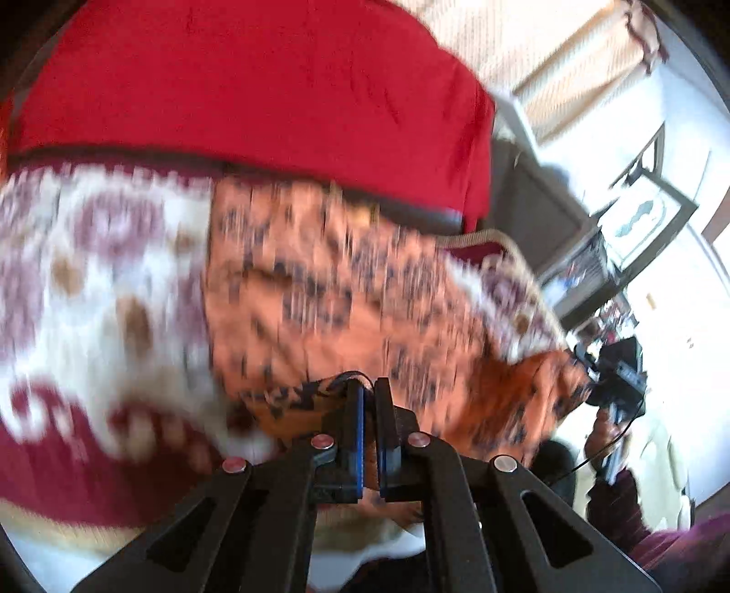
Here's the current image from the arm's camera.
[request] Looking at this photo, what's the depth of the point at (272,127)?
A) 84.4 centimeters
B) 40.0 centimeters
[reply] B
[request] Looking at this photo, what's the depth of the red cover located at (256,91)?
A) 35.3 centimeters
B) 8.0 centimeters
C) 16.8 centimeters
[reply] A
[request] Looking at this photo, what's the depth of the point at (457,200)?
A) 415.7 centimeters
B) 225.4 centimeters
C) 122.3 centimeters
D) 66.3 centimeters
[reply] D
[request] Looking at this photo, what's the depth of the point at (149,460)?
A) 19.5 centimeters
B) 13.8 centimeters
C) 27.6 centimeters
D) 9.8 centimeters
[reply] B
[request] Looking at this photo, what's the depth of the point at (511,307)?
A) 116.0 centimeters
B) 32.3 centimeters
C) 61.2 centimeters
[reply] C
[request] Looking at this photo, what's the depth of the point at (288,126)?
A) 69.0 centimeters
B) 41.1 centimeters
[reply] B
